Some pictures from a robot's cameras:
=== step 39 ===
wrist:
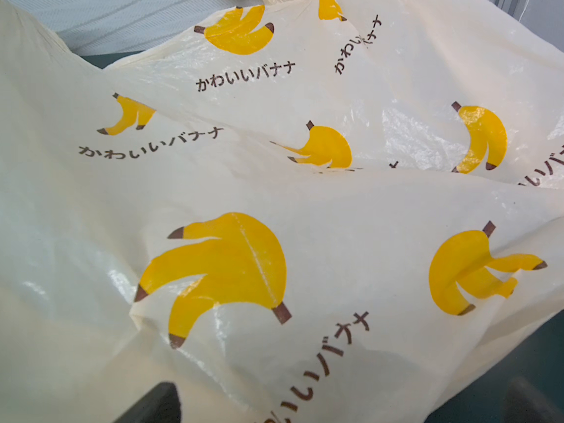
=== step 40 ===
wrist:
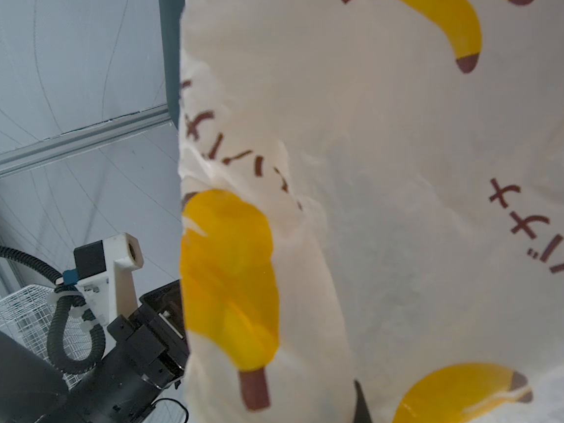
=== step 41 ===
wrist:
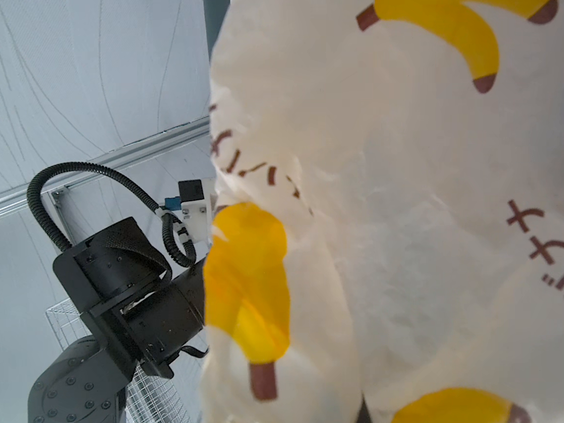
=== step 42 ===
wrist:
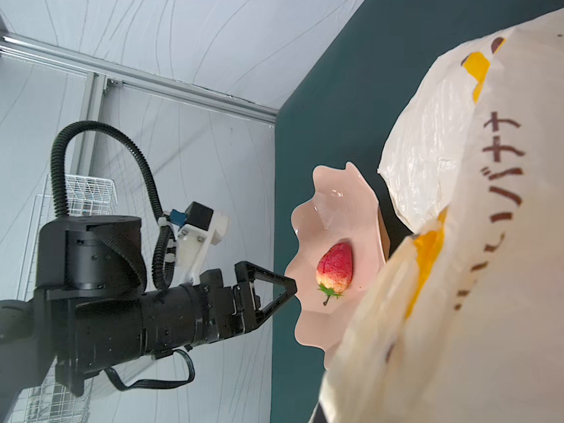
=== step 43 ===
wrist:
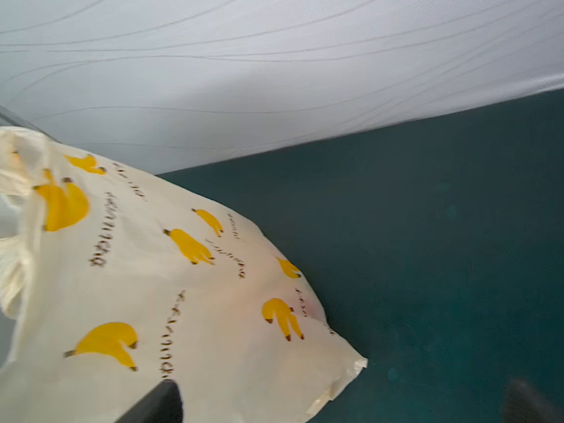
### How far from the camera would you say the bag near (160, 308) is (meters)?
0.274

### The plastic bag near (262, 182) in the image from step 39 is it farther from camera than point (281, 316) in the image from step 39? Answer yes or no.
Yes

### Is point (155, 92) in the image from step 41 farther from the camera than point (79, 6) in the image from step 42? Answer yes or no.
Yes

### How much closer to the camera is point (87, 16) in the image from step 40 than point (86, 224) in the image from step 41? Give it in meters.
0.228

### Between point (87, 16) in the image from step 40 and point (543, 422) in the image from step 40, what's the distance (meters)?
0.716

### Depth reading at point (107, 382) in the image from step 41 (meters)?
0.305

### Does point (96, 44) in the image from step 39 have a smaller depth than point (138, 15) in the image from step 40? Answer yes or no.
Yes

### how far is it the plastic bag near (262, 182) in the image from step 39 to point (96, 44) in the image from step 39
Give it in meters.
0.327

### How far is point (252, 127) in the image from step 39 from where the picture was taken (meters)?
0.269

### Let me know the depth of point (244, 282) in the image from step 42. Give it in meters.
0.357

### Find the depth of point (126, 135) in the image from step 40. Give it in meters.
0.849

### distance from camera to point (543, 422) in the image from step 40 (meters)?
0.101

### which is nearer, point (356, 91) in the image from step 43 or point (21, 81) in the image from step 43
point (356, 91) in the image from step 43

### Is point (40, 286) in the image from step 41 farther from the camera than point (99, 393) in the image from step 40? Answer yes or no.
Yes

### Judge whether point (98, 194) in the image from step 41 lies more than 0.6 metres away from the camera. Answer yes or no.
Yes

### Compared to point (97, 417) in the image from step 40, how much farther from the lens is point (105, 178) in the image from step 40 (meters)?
0.526

